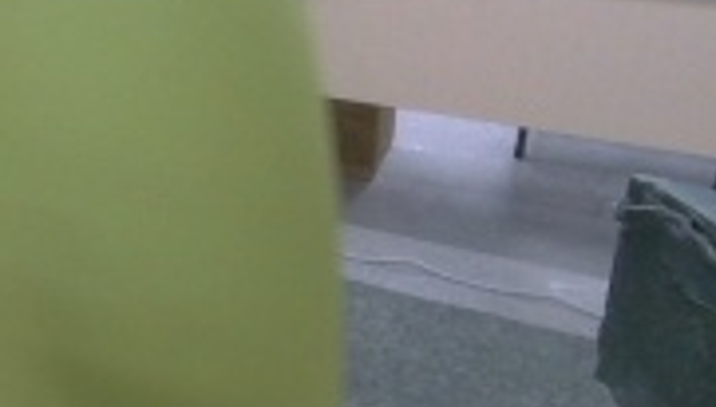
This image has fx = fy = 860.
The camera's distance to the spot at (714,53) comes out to 1.3 meters.
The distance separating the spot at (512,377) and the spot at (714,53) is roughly 0.6 meters.
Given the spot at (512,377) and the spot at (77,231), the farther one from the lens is the spot at (512,377).
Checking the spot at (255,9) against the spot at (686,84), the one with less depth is the spot at (255,9).
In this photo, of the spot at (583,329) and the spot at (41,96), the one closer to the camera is the spot at (41,96).
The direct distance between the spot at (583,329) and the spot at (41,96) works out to 1.5 meters.
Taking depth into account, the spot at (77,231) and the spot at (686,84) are 1.4 meters apart.
